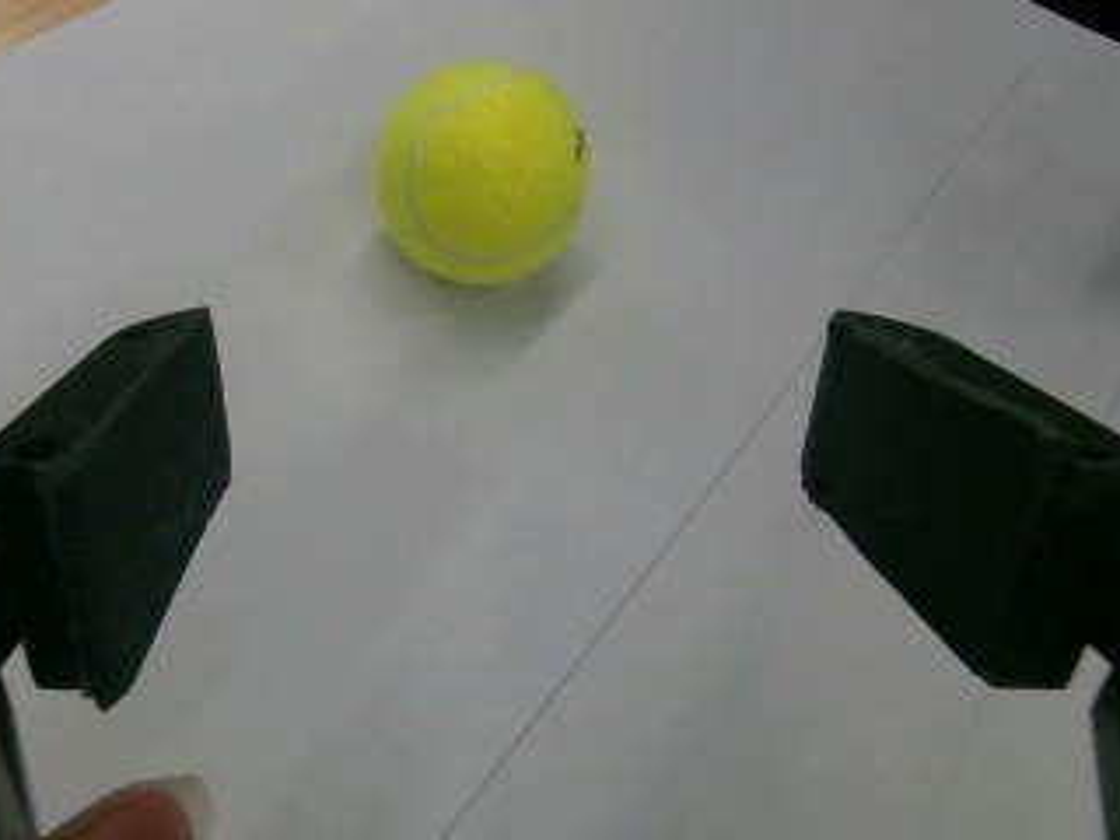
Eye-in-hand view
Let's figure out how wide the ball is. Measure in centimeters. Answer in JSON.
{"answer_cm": 6.4}

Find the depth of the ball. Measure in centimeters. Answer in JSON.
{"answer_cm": 20.7}

